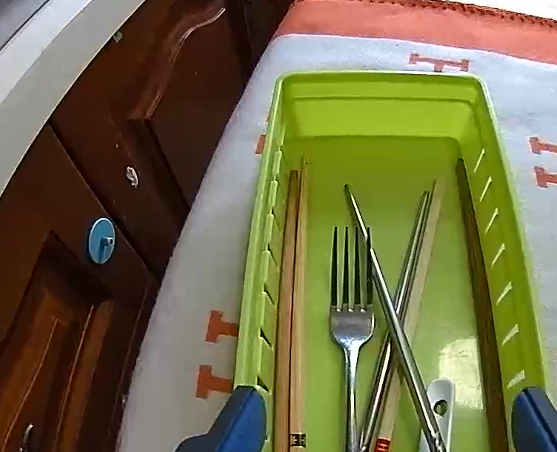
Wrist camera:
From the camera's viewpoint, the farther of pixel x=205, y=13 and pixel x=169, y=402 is pixel x=205, y=13.
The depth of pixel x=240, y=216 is 25.9cm.
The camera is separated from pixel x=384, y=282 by 21.1cm.
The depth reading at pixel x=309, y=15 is 37.9cm.
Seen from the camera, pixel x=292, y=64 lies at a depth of 33.7cm.
